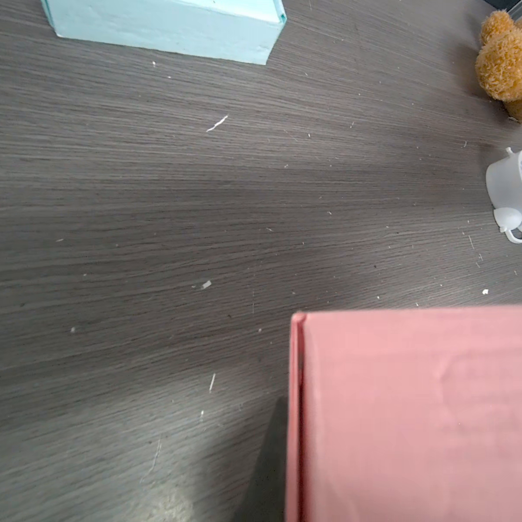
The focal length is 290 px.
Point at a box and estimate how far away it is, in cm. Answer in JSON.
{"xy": [230, 29], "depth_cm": 21.9}
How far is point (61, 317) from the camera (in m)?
0.15
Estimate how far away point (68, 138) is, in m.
0.17
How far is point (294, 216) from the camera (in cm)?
24.0
